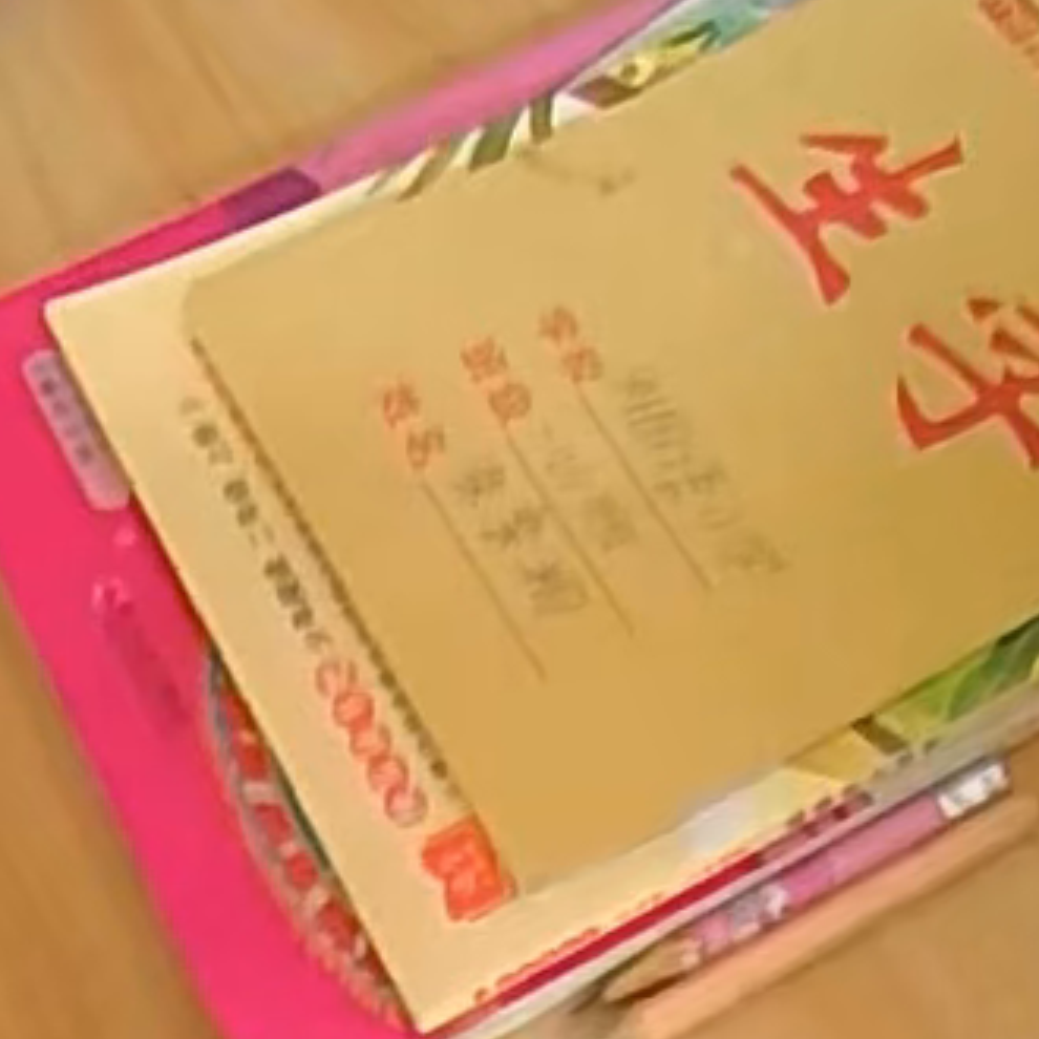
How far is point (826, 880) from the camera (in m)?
0.338
